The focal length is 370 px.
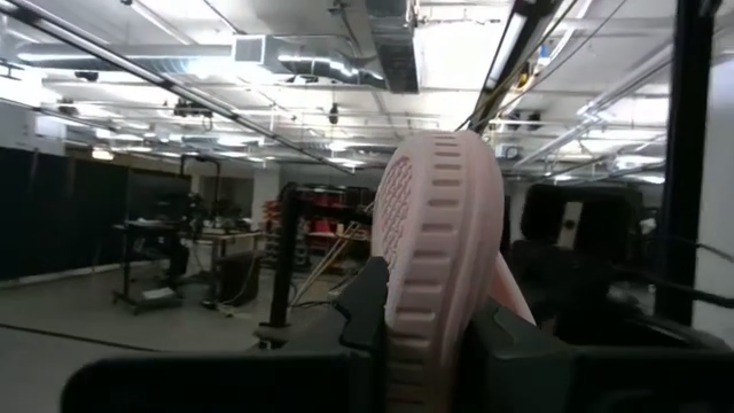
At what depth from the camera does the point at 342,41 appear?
3563 millimetres

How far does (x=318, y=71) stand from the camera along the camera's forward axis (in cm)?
361.3

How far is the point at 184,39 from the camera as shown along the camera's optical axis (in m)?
3.605

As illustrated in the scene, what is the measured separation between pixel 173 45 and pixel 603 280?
423.9 cm

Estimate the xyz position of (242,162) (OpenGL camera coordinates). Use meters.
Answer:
(-1.778, 0.667, -5.166)

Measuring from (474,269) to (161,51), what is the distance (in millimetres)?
4291

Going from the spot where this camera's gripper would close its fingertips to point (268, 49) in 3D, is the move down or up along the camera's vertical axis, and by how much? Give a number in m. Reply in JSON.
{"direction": "up", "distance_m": 1.500}

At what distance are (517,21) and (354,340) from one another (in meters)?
2.328

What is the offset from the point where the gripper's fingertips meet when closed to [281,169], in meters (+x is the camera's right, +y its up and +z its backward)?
(-1.260, 0.596, -5.126)

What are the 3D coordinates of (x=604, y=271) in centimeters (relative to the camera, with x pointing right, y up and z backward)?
(13.3, -3.5, -21.0)

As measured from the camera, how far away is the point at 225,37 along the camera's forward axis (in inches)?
140.22

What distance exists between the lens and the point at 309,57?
351.0 centimetres

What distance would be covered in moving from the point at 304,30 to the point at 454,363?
3803 mm

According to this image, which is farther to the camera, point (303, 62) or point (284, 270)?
point (303, 62)

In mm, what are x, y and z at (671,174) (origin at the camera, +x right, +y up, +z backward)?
(424, 50, -518)

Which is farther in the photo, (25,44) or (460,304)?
(25,44)

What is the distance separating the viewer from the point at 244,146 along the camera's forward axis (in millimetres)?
5161

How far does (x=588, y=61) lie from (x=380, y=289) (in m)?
4.422

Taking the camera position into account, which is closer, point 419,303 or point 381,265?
point 419,303

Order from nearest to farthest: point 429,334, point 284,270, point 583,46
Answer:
point 429,334, point 284,270, point 583,46

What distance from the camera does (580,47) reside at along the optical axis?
3.414m

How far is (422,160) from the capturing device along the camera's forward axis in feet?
0.274

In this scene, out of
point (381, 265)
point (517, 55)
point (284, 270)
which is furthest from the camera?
point (517, 55)

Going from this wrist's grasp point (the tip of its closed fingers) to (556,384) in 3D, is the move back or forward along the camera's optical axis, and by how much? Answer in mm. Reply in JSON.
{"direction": "back", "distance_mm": 68}

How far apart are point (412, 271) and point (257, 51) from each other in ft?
12.627

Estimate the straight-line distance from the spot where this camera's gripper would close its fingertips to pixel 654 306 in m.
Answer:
0.602

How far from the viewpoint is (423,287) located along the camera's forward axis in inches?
2.83
